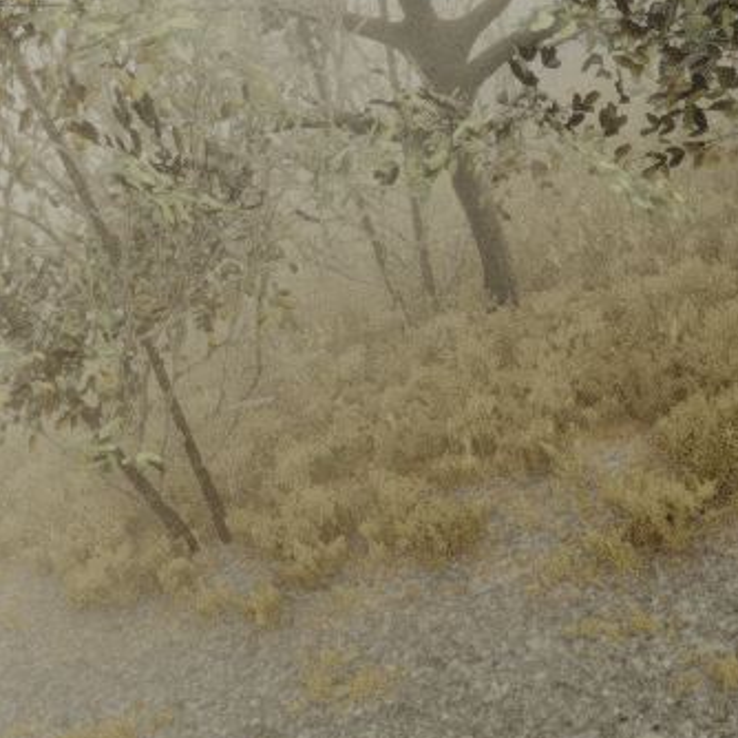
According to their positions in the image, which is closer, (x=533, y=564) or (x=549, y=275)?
(x=533, y=564)

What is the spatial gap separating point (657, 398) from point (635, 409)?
0.24 meters

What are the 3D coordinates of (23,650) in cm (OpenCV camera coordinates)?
(-316, 260, 637)

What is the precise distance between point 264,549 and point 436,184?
42.2ft

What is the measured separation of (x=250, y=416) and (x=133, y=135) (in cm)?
356

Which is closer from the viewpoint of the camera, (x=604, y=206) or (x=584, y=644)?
(x=584, y=644)

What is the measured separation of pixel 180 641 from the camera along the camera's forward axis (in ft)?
18.7

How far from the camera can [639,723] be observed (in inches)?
143

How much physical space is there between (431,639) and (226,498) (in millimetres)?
3614

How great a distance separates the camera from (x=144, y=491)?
21.9ft

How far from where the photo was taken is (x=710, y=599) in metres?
4.22

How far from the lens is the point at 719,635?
396 cm

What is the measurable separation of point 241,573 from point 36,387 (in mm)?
2325

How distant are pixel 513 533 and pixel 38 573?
5260 mm

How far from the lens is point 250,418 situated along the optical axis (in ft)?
26.7

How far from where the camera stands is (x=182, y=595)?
624cm

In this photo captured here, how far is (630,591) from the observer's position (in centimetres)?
451

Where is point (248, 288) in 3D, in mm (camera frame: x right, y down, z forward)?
(-961, -606, 6042)

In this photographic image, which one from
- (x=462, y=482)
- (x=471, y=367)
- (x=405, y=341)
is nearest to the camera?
(x=462, y=482)

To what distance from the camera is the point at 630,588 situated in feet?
14.9

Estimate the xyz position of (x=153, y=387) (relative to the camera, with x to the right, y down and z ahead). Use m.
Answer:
(-3.23, 0.37, 11.08)

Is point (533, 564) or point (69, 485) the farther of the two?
point (69, 485)

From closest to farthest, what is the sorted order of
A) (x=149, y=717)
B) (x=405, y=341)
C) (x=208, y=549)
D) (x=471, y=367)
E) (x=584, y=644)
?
(x=584, y=644) < (x=149, y=717) < (x=208, y=549) < (x=471, y=367) < (x=405, y=341)
